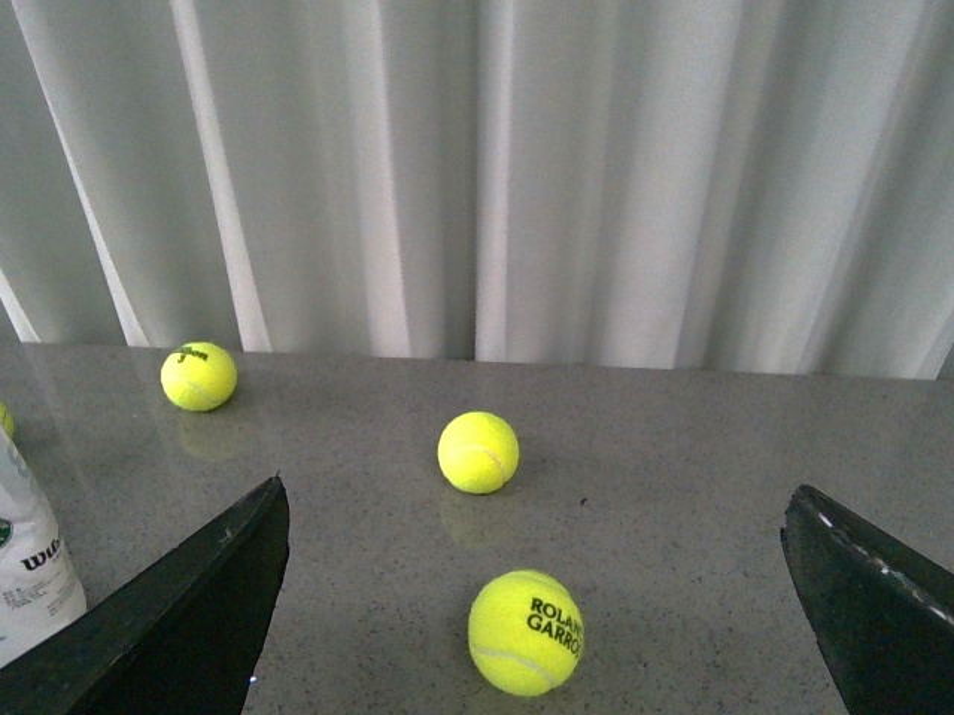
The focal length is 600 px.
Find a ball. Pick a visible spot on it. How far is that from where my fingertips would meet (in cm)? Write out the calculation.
Where the fingertips would meet: pixel (524, 497), depth ≈ 10.0 cm
Ball: pixel (525, 629), depth ≈ 32.1 cm
Forward = object depth - fingertip depth = 32.1 - 10.0 = 22.1 cm
Right of the fingertips ≈ 1.8 cm
Down from the fingertips ≈ 12.1 cm
Straight-line distance = sqrt(forward^2 + right^2 + down^2) = sqrt(22.1^2 + 1.8^2 + 12.1^2) = 25.3 cm
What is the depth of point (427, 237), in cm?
63.5
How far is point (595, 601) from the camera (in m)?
0.409
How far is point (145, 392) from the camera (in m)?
0.630
